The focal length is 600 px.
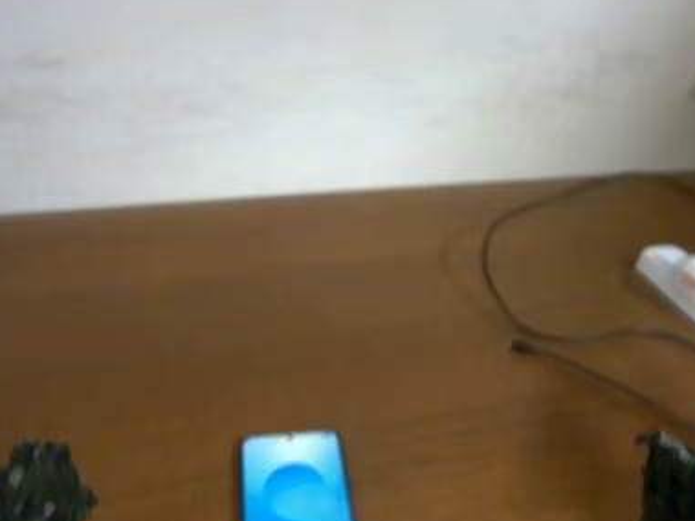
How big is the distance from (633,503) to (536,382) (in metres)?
0.128

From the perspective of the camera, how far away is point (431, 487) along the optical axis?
1.440 ft

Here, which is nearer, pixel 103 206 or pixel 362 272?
pixel 362 272

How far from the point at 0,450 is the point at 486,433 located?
1.201ft

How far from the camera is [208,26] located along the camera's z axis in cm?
61.1

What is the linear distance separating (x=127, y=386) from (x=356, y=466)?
0.649ft

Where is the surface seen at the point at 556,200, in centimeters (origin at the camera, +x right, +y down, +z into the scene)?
(29.3, -8.3, 82.5)

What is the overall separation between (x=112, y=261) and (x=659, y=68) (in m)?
0.761

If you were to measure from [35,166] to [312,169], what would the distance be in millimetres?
307

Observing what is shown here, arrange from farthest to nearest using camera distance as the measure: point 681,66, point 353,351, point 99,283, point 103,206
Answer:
point 681,66
point 103,206
point 99,283
point 353,351

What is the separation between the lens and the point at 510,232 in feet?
2.440

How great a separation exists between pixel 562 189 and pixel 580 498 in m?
0.516

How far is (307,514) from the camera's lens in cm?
40.9

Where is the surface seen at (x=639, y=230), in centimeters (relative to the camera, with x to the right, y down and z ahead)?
(39.1, -4.1, 78.4)

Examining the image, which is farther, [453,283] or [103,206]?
[103,206]

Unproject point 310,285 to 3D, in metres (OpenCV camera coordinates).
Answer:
(-0.038, 0.025, 0.617)

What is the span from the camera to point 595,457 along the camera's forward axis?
47.5cm

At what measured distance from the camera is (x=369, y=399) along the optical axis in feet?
1.649

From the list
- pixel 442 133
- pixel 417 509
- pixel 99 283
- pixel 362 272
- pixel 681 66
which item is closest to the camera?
pixel 417 509

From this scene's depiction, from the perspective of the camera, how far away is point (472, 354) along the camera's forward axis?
22.02 inches

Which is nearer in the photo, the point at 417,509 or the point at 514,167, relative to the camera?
the point at 417,509

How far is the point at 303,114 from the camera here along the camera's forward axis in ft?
2.291

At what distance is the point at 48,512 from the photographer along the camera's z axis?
87 mm
